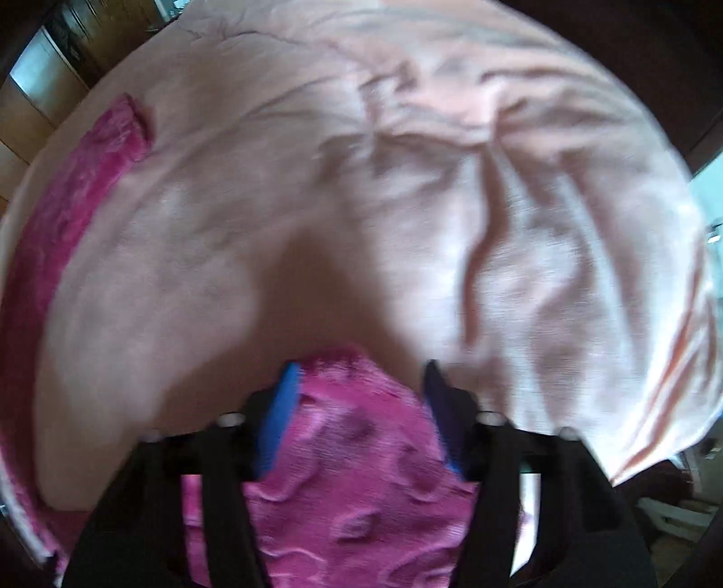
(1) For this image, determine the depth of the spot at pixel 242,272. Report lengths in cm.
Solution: ~19.4cm
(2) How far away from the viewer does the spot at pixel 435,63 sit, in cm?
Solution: ~23.2cm
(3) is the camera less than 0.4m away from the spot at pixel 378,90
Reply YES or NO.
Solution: YES
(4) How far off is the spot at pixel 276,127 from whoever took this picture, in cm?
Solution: ~22.9cm
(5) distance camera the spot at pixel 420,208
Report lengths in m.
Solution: ~0.206m
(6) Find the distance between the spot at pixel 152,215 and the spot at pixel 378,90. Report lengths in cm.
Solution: ~27.1cm
